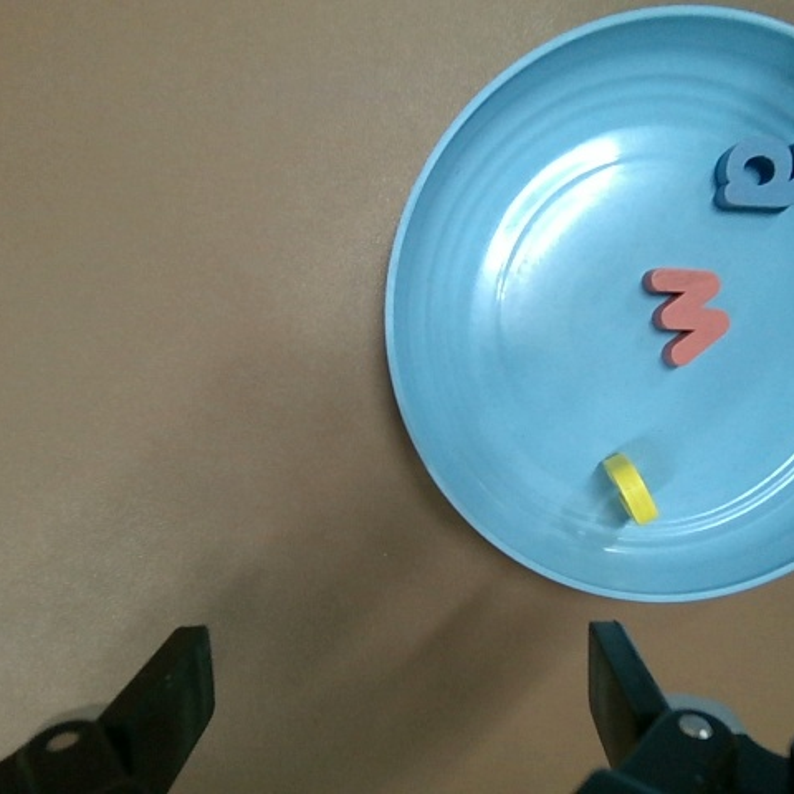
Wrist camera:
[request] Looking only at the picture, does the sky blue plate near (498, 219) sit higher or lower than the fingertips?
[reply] higher
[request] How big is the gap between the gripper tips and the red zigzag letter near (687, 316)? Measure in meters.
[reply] 0.148
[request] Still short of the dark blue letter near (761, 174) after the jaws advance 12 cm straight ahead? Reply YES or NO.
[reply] NO
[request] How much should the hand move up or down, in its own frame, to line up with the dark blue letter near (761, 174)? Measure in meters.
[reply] up 0.133
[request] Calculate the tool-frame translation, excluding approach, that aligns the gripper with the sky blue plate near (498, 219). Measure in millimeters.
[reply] right 31, up 116
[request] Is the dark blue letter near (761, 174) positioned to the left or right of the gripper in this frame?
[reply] right
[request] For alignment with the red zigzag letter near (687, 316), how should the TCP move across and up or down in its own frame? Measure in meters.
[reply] right 0.099, up 0.081
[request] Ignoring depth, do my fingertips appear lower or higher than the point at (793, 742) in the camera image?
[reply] higher
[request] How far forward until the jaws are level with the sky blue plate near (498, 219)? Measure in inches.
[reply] 3.0
